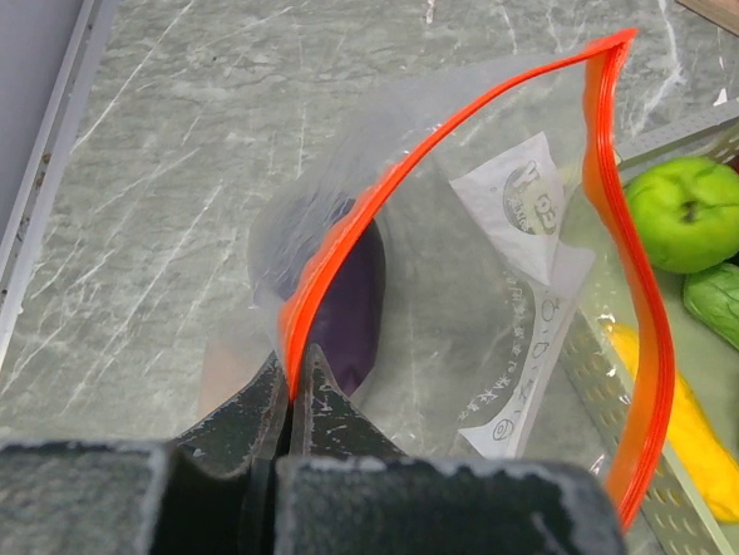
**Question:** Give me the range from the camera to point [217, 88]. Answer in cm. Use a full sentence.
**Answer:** In camera coordinates, point [217, 88] has a depth of 44 centimeters.

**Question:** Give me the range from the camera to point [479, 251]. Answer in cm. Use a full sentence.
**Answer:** In camera coordinates, point [479, 251] has a depth of 39 centimeters.

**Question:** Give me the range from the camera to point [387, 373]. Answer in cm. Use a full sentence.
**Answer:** In camera coordinates, point [387, 373] has a depth of 36 centimeters.

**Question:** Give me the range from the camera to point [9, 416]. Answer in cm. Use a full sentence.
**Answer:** In camera coordinates, point [9, 416] has a depth of 35 centimeters.

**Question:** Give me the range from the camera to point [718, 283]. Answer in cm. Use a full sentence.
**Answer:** In camera coordinates, point [718, 283] has a depth of 34 centimeters.

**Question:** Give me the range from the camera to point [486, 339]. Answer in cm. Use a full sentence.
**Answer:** In camera coordinates, point [486, 339] has a depth of 37 centimeters.

